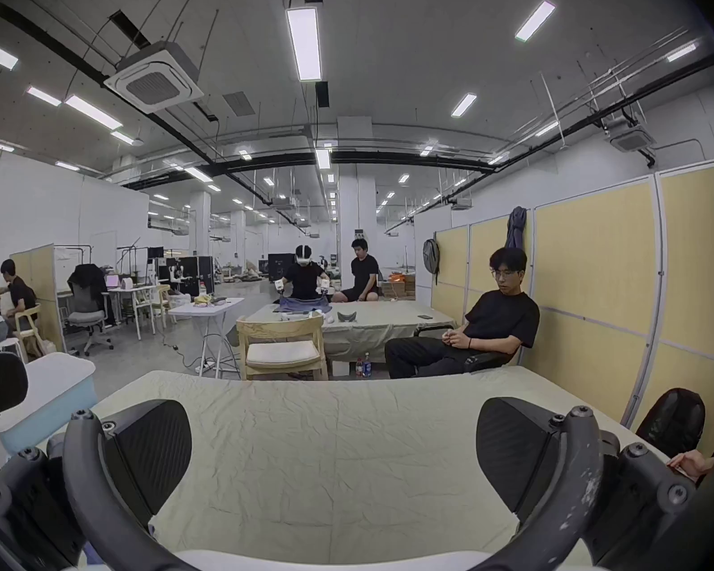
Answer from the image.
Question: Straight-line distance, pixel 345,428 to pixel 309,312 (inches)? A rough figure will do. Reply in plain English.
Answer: Taking depth into account, pixel 345,428 and pixel 309,312 are 67 in apart.

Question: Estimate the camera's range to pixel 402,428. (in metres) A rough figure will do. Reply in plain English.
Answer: The camera sees pixel 402,428 at a depth of 0.77 m.

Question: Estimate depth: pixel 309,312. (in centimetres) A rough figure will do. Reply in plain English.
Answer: Pixel 309,312 appears at a camera distance of 241 cm.

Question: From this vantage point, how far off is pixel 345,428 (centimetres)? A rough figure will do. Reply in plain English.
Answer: Pixel 345,428 is at a depth of 77 cm.

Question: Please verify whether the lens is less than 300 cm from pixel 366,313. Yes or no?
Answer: yes

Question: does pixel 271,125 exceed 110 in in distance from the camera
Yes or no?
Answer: yes

